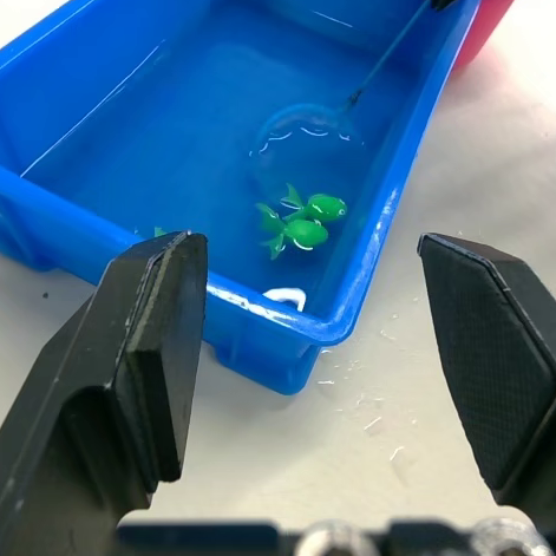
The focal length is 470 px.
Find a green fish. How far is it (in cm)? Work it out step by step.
Location: (321, 208)
Edges: (281, 202), (345, 205)
Size in pixels = √((345 − 281)² + (205 − 202)²) = 64 px
Actual size ≈ 3.4 cm
Distance from the camera = focal length × actual size ÷ size in pixels = 470 × 3.4 ÷ 64 = 25.0 cm
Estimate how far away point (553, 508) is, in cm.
6.0
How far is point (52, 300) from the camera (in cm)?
21.7
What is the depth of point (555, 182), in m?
0.351
